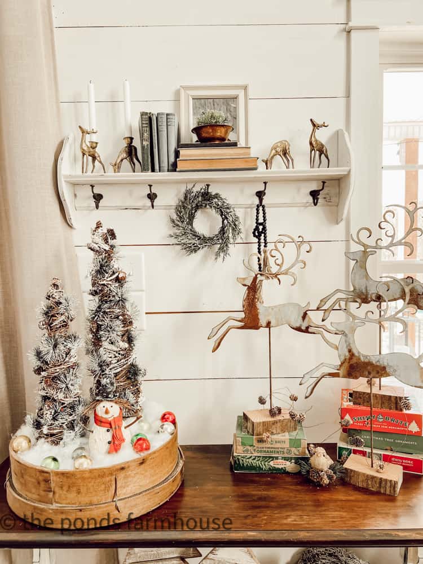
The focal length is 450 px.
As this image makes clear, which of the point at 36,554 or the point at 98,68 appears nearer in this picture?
the point at 36,554

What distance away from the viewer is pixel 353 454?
125 cm

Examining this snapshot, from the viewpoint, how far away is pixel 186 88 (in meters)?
1.43

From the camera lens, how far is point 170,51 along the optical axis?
4.67ft

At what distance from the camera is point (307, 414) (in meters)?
1.52

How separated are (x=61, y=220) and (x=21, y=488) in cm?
75

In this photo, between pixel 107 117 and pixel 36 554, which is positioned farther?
pixel 107 117

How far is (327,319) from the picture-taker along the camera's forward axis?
1.49m

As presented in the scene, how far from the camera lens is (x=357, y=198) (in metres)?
1.46

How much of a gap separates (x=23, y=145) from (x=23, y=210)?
18 centimetres

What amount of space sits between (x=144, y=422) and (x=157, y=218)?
65 cm

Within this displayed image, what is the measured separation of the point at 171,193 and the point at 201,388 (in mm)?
656

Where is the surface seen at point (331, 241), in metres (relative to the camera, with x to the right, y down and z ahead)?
(0.40, -0.13, 1.49)

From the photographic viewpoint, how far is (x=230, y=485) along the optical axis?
1.19 m

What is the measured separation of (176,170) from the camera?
1338 millimetres

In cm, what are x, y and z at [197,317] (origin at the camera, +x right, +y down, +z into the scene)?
(-5, 12, 151)

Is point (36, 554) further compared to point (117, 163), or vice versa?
point (117, 163)

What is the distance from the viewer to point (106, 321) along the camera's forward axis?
43.4 inches

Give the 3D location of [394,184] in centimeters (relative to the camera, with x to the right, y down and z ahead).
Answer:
(64, -34, 159)

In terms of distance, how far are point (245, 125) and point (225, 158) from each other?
0.20 metres

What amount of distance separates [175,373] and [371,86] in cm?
112
